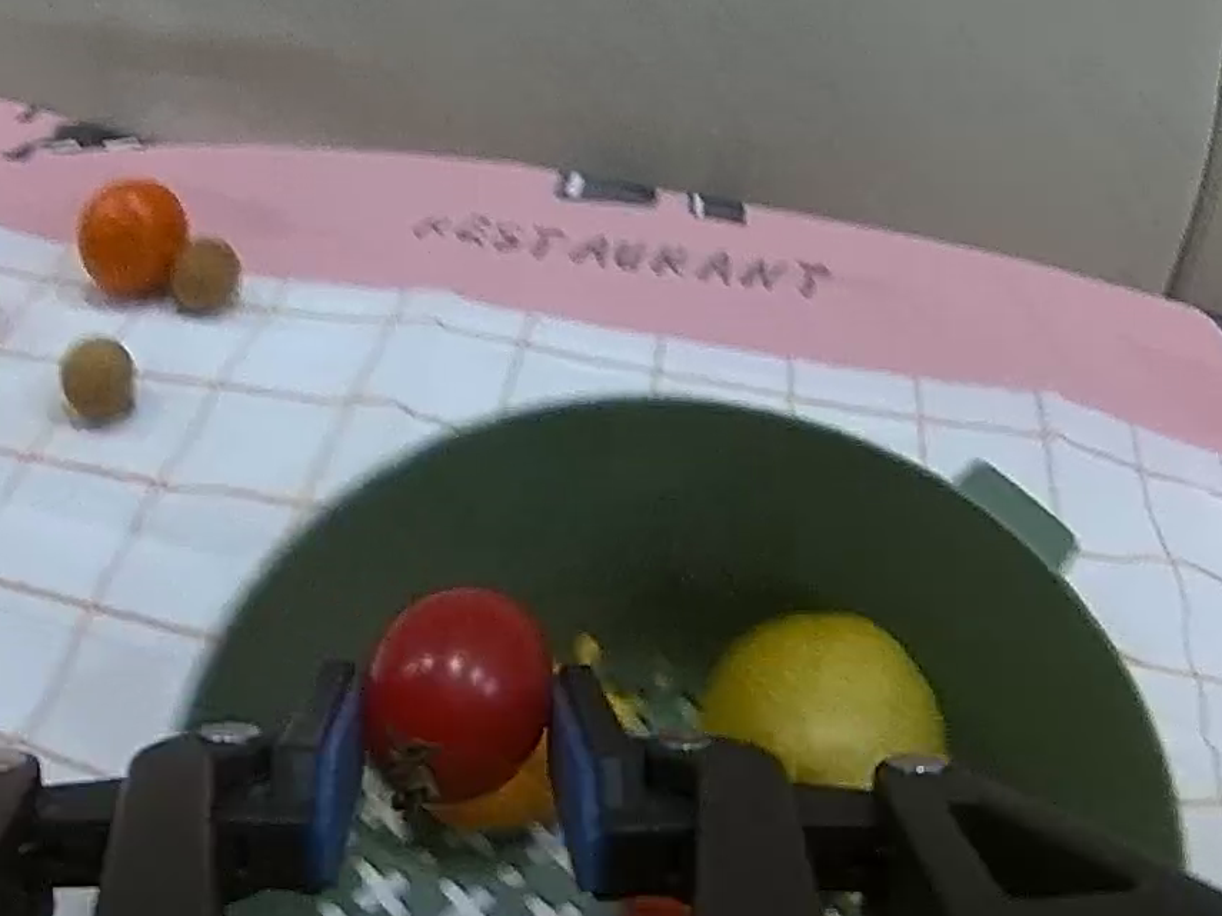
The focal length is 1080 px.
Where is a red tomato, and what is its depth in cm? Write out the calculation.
Location: (458, 690)
Endpoints: (387, 627), (535, 751)
Size in the image = √((535 - 387)² + (751 - 627)²) = 193 px
Actual size ≈ 2.6 cm
Distance = focal length × actual size / size in the image = 1080 × 2.6 / 193 = 14.5 cm
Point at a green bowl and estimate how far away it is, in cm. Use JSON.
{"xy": [619, 476], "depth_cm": 24.8}
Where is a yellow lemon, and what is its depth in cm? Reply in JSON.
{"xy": [826, 698], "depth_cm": 21.1}
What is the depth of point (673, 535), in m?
0.258
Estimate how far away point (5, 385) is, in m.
0.364
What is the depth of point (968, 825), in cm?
8.1
